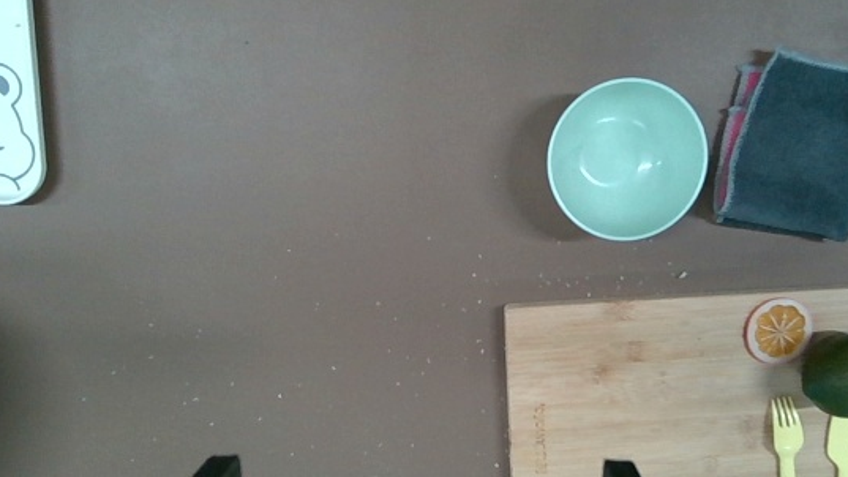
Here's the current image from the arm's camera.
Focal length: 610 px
Query: Tell me the distance between the camera and the orange slice.
Result: 20.3 inches.
Query: Tell me if the orange slice is wider than 5 inches. (yes/no)
Result: No.
Query: How far are the orange slice at (x=777, y=329) and the wooden cutting board at (x=648, y=383) from each other?
Result: 4.6 inches.
Query: Distance of the wooden cutting board from the lens?
Result: 20.7 inches.
